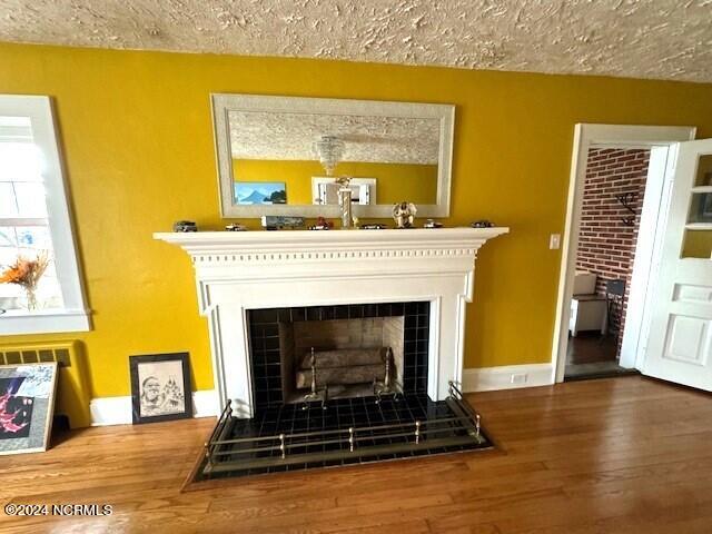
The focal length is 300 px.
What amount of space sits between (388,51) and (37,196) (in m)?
2.24

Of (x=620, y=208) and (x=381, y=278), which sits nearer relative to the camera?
(x=381, y=278)

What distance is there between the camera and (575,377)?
96.3 inches

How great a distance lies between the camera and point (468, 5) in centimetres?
130

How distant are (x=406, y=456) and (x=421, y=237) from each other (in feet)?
4.11

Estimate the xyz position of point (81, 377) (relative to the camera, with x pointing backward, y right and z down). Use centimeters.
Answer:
(-187, -171, 69)

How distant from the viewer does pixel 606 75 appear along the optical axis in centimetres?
197

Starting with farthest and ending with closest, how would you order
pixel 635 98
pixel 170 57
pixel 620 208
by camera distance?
pixel 620 208 → pixel 635 98 → pixel 170 57

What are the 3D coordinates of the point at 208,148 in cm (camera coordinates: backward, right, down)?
(-177, -87, -70)

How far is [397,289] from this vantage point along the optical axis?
1985 mm

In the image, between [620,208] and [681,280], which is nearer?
[681,280]

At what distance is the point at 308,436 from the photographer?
179 cm

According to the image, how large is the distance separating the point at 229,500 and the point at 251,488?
0.10 meters

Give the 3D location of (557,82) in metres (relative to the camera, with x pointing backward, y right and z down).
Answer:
(-1.96, 1.32, -1.21)

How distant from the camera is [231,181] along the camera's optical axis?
5.92ft

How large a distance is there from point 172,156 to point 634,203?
391cm

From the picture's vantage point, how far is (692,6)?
131cm

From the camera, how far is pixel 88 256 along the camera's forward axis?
180cm

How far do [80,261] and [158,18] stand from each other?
140 centimetres

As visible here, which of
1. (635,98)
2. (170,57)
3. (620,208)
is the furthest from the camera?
(620,208)

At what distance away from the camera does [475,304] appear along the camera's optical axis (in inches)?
85.8

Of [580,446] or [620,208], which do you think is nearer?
[580,446]

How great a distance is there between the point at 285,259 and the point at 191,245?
20.3 inches
